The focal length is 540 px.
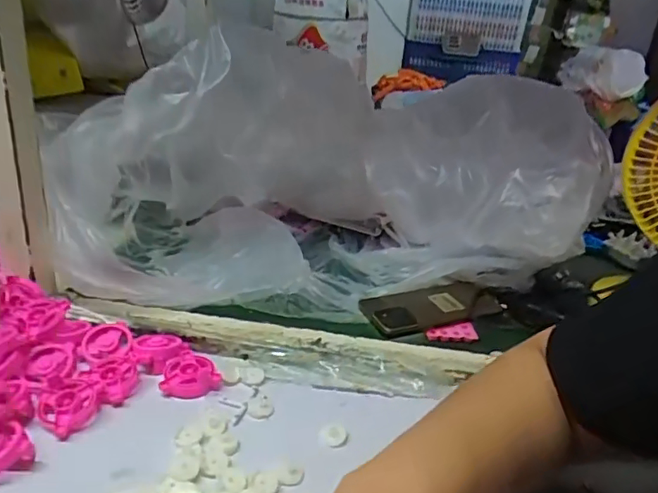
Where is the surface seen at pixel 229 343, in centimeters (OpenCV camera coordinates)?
(-10.6, 10.3, 57.1)

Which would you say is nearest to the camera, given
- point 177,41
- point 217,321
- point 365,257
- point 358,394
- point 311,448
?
point 311,448

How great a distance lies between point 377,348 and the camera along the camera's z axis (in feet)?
1.88

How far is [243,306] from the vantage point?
640 millimetres

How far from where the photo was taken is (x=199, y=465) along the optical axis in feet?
1.40

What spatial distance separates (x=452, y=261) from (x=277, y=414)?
0.31 meters

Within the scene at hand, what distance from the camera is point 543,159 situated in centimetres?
68.5

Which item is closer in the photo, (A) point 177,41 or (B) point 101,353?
(B) point 101,353

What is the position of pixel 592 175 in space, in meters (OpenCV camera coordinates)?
(0.320, -0.087, 0.652)

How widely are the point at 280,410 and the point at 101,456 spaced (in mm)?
155

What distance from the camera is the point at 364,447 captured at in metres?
0.47

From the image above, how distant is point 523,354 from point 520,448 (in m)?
0.09

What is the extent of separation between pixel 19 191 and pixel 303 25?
1.60 meters

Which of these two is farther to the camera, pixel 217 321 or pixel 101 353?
pixel 217 321

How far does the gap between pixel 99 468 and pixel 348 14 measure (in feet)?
5.57

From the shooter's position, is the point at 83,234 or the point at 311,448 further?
the point at 83,234

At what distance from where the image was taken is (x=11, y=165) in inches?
20.73

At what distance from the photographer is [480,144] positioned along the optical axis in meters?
0.69

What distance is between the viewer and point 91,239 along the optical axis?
537mm

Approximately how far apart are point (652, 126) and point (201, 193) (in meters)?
0.53

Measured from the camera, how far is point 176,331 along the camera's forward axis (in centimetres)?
57.9

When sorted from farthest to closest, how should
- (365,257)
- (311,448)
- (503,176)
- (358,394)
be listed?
1. (365,257)
2. (503,176)
3. (358,394)
4. (311,448)

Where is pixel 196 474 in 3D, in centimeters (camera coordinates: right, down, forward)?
(-10.3, 17.8, 42.0)
